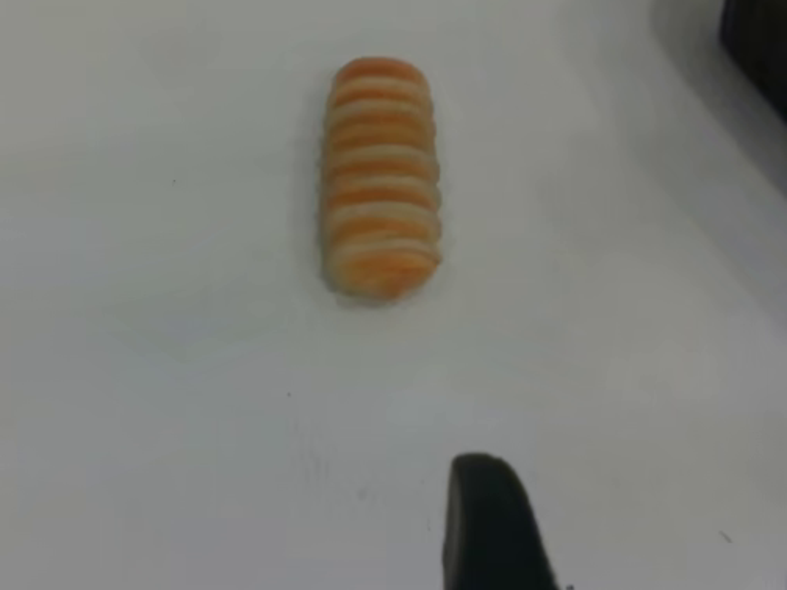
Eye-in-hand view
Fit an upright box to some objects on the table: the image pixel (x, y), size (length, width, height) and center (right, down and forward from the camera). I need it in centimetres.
- orange striped bread roll: [382, 227]; [13.8, 6.1, 4.2]; [-0.9, -6.2, 53.5] cm

